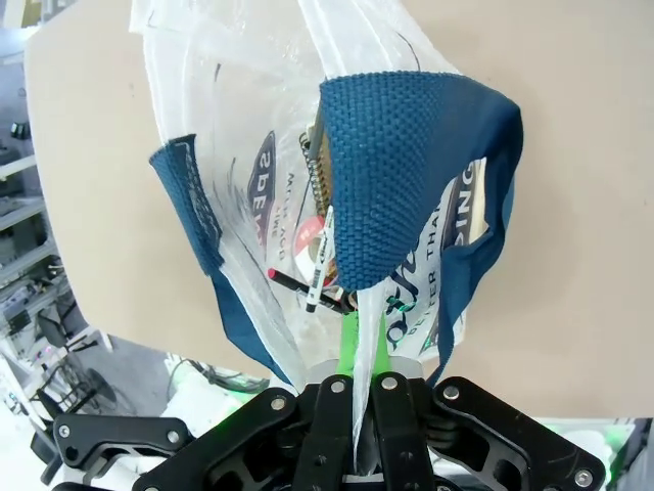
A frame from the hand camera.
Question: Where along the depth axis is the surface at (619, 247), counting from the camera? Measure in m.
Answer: 0.287

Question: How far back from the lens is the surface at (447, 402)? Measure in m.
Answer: 0.092

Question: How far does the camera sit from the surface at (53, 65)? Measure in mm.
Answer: 420

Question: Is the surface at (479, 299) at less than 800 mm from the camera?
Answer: yes

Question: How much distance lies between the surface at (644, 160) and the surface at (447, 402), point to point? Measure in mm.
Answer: 333

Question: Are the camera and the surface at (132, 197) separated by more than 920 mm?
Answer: no

